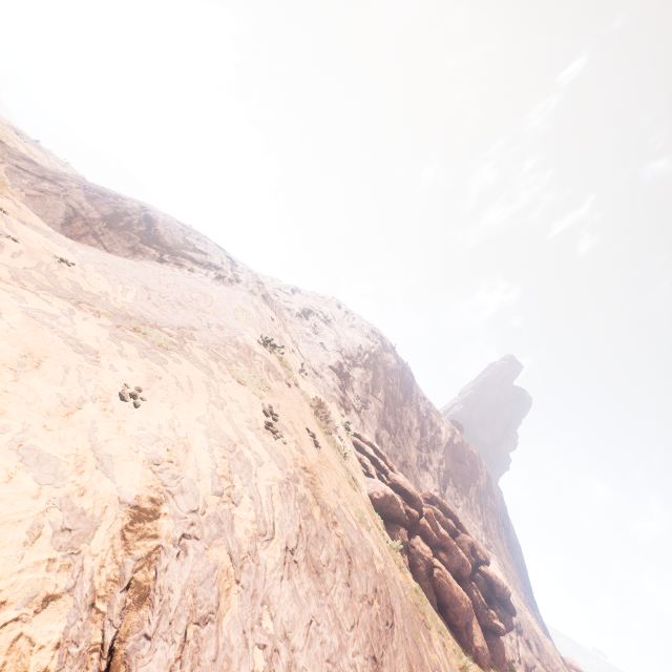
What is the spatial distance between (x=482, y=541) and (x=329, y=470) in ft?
160

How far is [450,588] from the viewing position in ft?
49.5

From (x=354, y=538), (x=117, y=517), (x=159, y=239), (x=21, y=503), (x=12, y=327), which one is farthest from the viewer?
(x=159, y=239)

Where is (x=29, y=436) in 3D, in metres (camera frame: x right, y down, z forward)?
(-3.10, 1.02, 3.41)

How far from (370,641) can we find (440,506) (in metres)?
19.2

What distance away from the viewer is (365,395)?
3075cm

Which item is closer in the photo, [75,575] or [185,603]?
[75,575]

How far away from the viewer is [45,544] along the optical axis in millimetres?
2838

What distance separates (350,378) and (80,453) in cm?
2632

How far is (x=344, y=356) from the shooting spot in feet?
103

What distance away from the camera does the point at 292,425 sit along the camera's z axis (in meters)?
10.1

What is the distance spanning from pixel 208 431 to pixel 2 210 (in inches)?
456

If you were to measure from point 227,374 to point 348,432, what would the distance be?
12.6m

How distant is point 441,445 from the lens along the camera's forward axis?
49.4 m

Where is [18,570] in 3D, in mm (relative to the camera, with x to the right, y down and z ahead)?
(-2421, 1788, 2561)

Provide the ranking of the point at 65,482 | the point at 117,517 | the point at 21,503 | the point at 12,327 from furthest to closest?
the point at 12,327
the point at 117,517
the point at 65,482
the point at 21,503

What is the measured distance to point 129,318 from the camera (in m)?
9.28

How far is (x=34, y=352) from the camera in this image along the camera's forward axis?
14.7 feet

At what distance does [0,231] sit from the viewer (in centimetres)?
884

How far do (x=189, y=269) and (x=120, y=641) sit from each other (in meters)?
18.3

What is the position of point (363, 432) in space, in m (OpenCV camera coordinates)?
(2.13, 7.36, 25.73)

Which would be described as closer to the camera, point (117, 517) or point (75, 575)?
point (75, 575)

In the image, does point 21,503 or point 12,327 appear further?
point 12,327
